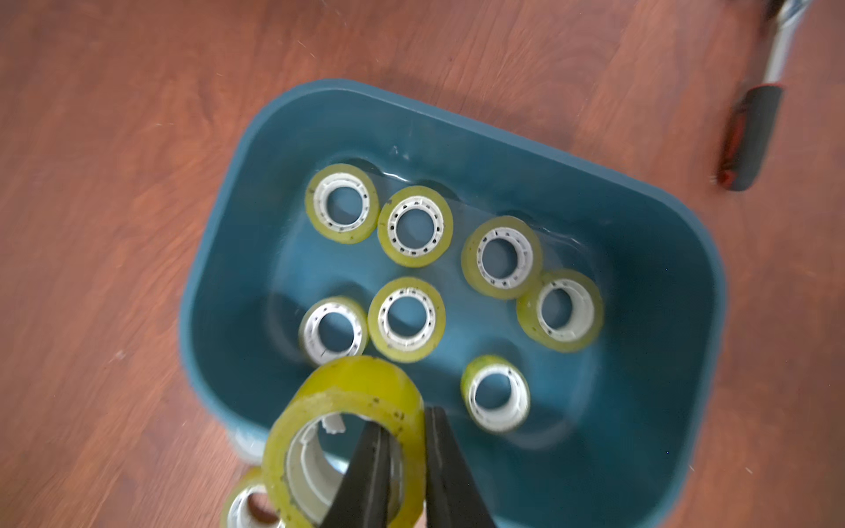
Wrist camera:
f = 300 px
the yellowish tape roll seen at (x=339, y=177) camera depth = 194 mm.
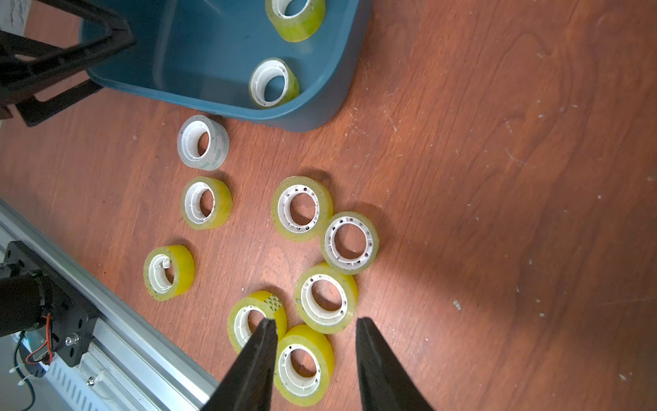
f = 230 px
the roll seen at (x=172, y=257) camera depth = 218 mm.
